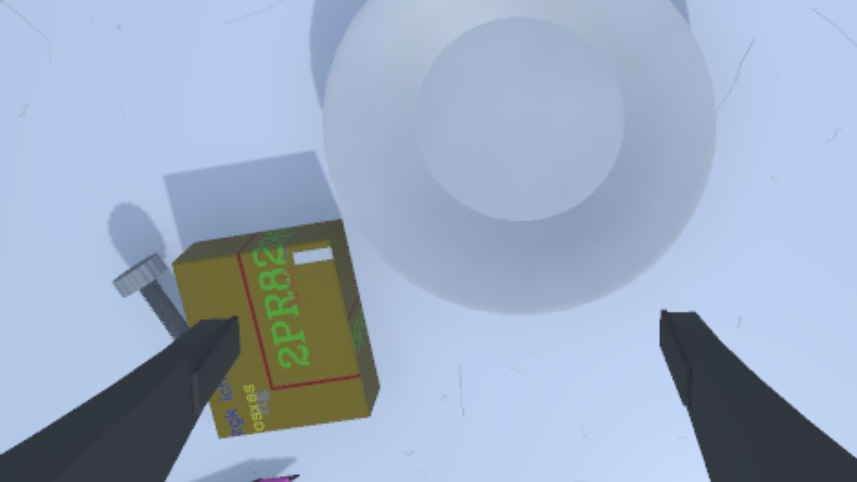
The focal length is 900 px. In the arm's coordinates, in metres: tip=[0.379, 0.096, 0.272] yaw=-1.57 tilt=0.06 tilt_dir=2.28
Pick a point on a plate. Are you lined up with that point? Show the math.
Plate: pixel (519, 123)
Going straight down, the gripper lands at: (503, 103)
Offset right in the image: about 0.006 m
Offset up in the image: about -0.007 m
Image right, in the arm's axes = (cos(yaw), sin(yaw)) = (cos(-1.57), sin(-1.57)) = (0.001, -1.000)
Image up, in the arm's axes = (-sin(yaw), cos(yaw)) = (1.000, 0.001)
Move = offset right * image right + offset up * image up = 0.006 * (0.001, -1.000) + (-0.007) * (1.000, 0.001) = (-0.007, -0.006) m
Goal = tip + move = (0.379, 0.096) + (-0.007, -0.006) = (0.372, 0.090) m
Length of the move = sqrt((-0.007)^2 + (-0.006)^2) = 0.009 m
Lined up (within 0.02 m)? 0.009 < 0.02, so yes
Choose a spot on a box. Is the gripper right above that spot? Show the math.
Box: pixel (284, 327)
Going straight down, the gripper lands at: (503, 103)
Offset right in the image: about -0.082 m
Offset up in the image: about -0.080 m
Image right, in the arm's axes = (cos(yaw), sin(yaw)) = (cos(-1.57), sin(-1.57)) = (0.001, -1.000)
Image up, in the arm's axes = (-sin(yaw), cos(yaw)) = (1.000, 0.001)
Move = offset right * image right + offset up * image up = -0.082 * (0.001, -1.000) + (-0.080) * (1.000, 0.001) = (-0.080, 0.082) m
Goal = tip + move = (0.379, 0.096) + (-0.080, 0.082) = (0.299, 0.178) m
Length of the move = sqrt((-0.080)^2 + 0.082^2) = 0.115 m
Lined up (within 0.02 m)? 0.115 >= 0.02, so no
